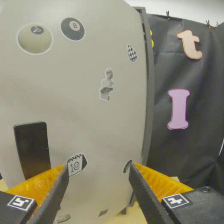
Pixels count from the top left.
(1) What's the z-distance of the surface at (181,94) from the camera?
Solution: 854 millimeters.
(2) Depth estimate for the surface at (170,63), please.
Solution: 836 millimeters.
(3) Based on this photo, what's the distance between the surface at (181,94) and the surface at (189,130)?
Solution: 283 millimeters.
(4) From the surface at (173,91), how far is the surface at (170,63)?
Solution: 207 millimeters.
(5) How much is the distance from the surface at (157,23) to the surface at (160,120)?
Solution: 792 millimeters.
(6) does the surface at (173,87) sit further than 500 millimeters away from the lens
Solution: Yes.
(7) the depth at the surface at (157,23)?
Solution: 798 millimeters.
